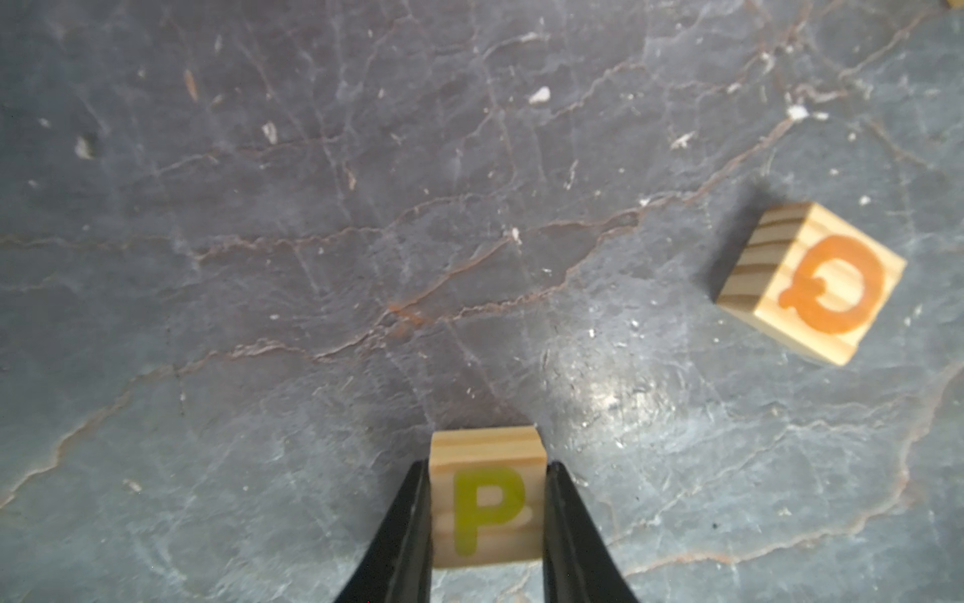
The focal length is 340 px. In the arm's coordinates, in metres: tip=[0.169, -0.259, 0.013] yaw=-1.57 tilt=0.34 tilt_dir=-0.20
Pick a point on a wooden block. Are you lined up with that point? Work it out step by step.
Wooden block: at (811, 281)
Going straight down, the gripper lands at: (486, 483)
Offset right in the picture: about 0.080 m
Offset up in the picture: about 0.054 m
Picture right, in the arm's axes = (cos(yaw), sin(yaw)) = (cos(-1.57), sin(-1.57)) = (0.001, -1.000)
Picture up, in the arm's axes = (-sin(yaw), cos(yaw)) = (1.000, 0.001)
Move = offset right * picture right + offset up * picture up = 0.080 * (0.001, -1.000) + 0.054 * (1.000, 0.001) = (0.054, -0.080) m
New position = tip + move = (0.169, -0.259) + (0.054, -0.080) = (0.223, -0.339) m
Length of the move = sqrt(0.054^2 + (-0.080)^2) = 0.097 m
Lined up (within 0.02 m)? 0.097 >= 0.02, so no
